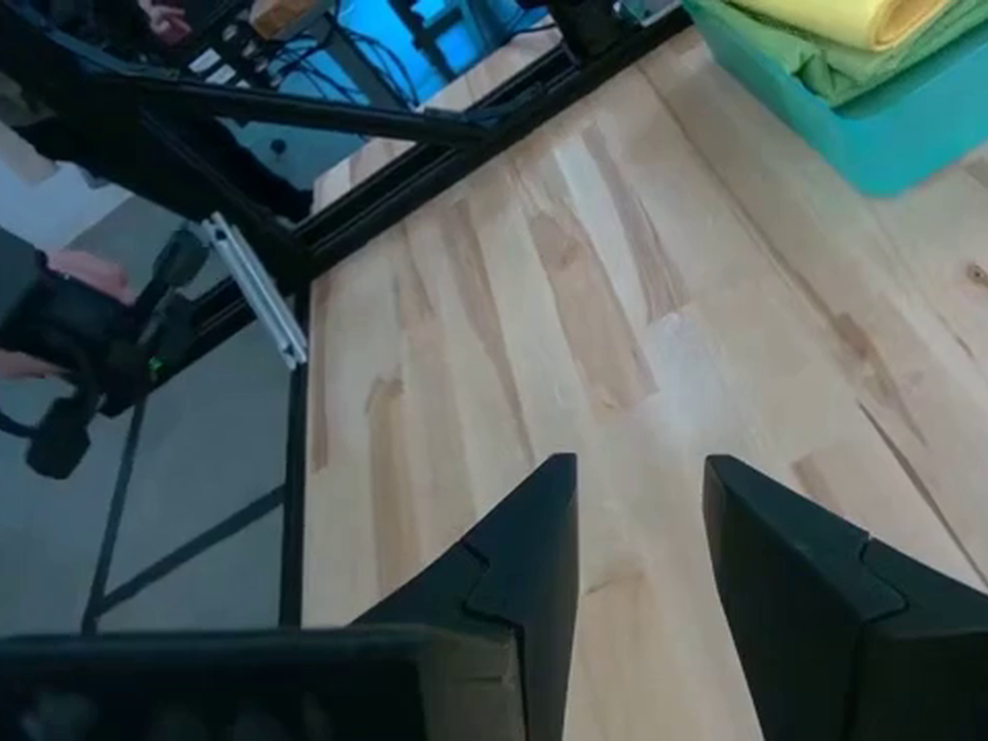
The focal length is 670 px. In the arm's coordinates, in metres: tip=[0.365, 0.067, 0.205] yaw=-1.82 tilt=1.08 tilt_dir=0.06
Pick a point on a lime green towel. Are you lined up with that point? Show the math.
Lime green towel: at (840, 71)
Going straight down, the gripper lands at: (887, 704)
Gap right in the picture ≈ 0.062 m (measured in the arm's xy plane; from this camera angle, the point appears left of the landing spot)
Gap up in the picture ≈ 0.328 m
Picture right, in the arm's axes = (cos(yaw), sin(yaw)) = (cos(-1.82), sin(-1.82)) = (-0.247, -0.969)
Picture up, in the arm's axes = (-sin(yaw), cos(yaw)) = (0.969, -0.247)
Move = gap right × picture right + gap up × picture up = 0.062 × (-0.247, -0.969) + 0.328 × (0.969, -0.247) = (0.303, -0.141) m
Goal = tip + move = (0.365, 0.067) + (0.303, -0.141) = (0.668, -0.074) m
Length of the move = √(0.303² + (-0.141)²) = 0.334 m
Lined up (within 0.02 m)? 0.334 ≥ 0.02, so no
